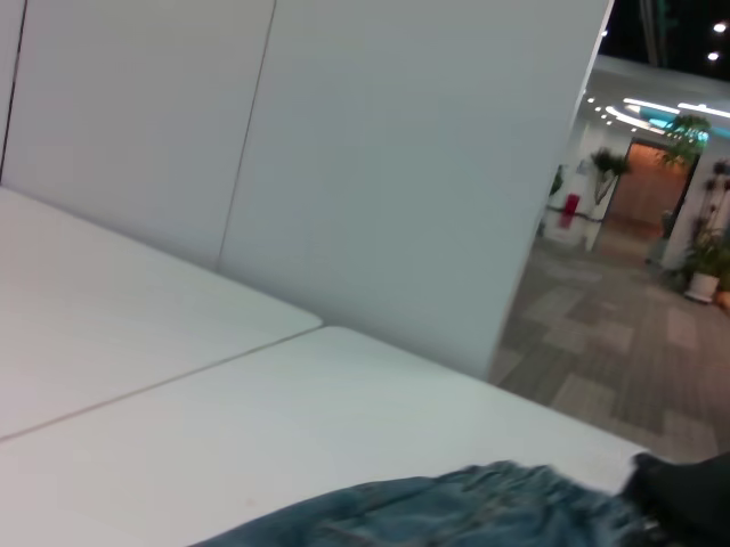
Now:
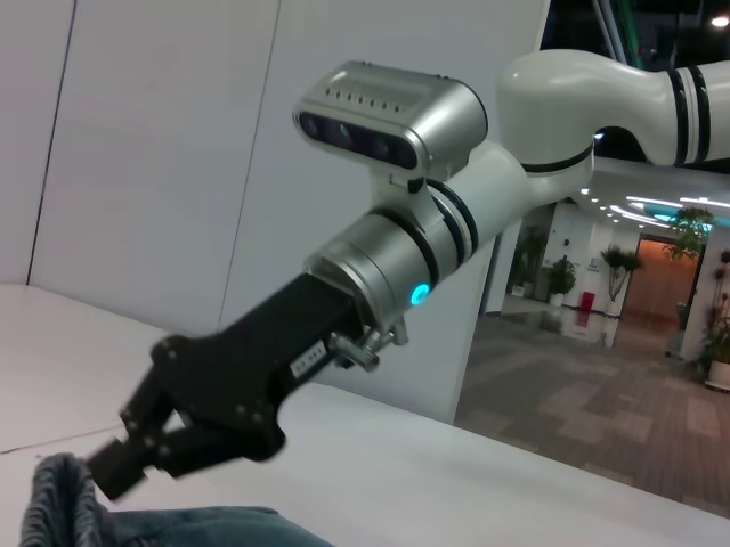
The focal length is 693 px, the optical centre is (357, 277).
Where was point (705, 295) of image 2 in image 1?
[693, 205]
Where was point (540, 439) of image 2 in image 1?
[525, 348]
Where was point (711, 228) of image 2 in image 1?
[706, 137]
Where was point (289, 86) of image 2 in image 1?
out of view
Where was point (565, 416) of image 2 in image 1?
[549, 324]
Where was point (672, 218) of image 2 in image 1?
[668, 124]
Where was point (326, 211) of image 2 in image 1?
[356, 123]
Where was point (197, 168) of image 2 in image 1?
[200, 60]
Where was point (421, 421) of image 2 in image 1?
[461, 376]
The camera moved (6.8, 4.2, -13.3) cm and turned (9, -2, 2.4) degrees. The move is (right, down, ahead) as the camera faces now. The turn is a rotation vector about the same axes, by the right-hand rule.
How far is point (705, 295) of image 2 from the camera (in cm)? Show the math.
Same point in image 1: (693, 205)
Lens distortion: small
Without the rotation = (693, 205) rotated by (-9, 2, -2.4) degrees = (720, 299)
Shift in x = 720 - 705 = 15 px
Pixels from centre = 720 - 357 = 363 px
Depth = (focal length × move right - pixels from centre × move ahead) / shift = (693 × 6.8 - 363 × (-13.3)) / 15 = (4712.4 - (-4827.9)) / 15 = 9540.3 / 15 = 636.0 cm
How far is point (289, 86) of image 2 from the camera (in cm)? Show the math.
Same point in image 1: out of view, so can't triangulate
Estimated depth ≈ 102.8 cm
